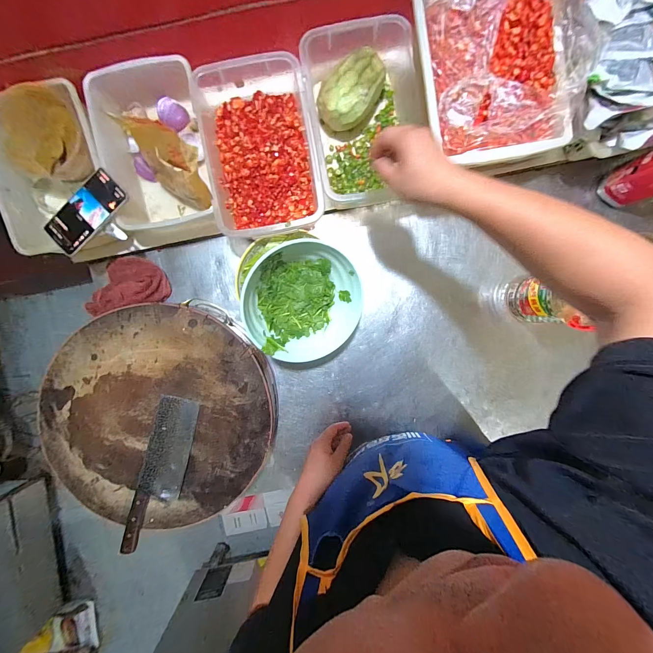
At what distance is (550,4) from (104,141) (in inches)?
31.05

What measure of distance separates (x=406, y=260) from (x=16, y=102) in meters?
0.846

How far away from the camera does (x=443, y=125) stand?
19.04 inches

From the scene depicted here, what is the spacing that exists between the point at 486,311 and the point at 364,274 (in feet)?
0.986

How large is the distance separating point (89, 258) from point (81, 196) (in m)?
0.153

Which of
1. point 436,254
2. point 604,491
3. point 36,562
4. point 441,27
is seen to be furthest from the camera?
point 36,562

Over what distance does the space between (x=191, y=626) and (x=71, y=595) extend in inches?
28.98

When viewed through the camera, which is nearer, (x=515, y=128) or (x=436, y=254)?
(x=515, y=128)

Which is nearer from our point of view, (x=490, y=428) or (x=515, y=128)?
(x=515, y=128)

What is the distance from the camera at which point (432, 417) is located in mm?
688

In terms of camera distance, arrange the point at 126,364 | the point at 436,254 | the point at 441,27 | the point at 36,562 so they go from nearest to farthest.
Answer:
the point at 441,27 → the point at 126,364 → the point at 436,254 → the point at 36,562

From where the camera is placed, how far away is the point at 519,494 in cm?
25.4

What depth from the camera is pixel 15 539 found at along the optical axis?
1.193 metres

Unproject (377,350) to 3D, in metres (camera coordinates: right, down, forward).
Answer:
(0.121, 0.057, 0.679)

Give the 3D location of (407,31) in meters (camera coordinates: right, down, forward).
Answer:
(0.146, -0.532, 0.514)

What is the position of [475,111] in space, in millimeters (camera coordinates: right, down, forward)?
(252, -364, 483)

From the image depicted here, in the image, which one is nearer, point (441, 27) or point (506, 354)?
point (441, 27)

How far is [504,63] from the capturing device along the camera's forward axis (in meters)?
0.465

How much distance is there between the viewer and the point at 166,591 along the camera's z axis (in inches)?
58.84

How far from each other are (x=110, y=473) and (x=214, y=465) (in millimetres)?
222

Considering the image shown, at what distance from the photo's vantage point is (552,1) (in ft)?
1.410

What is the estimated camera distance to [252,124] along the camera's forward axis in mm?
577

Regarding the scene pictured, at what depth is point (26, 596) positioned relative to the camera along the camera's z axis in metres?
1.206
